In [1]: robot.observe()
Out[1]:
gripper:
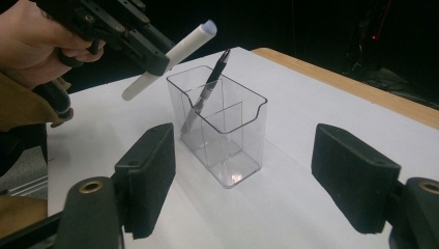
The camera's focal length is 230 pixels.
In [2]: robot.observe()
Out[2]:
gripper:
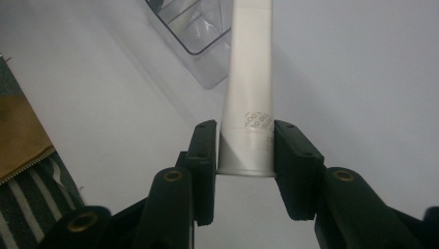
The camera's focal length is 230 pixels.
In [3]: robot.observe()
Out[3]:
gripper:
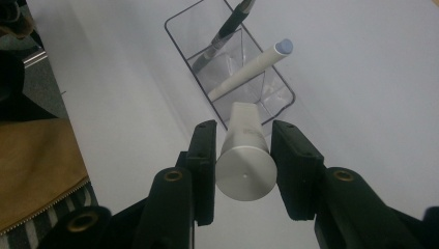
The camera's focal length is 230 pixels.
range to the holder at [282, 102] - 7.6 in
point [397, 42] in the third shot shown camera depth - 11.3 in
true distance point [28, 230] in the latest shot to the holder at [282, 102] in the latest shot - 12.3 in
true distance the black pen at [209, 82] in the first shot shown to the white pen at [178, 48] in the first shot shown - 3.8 in
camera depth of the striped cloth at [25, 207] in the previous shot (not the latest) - 9.9 in
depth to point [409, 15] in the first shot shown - 58.9 in
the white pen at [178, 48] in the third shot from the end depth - 7.6 in
